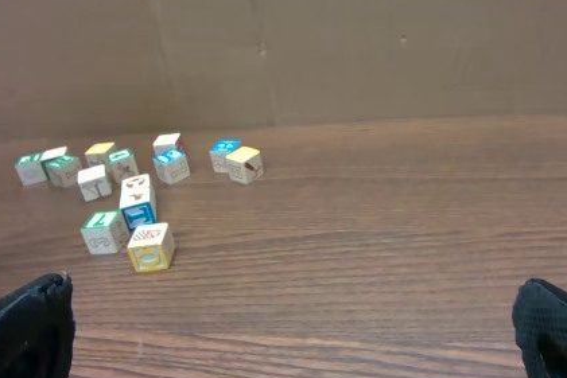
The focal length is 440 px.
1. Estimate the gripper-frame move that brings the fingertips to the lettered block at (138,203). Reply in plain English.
You'd move 17.2 cm to the left, 17.1 cm down and 30.1 cm forward.
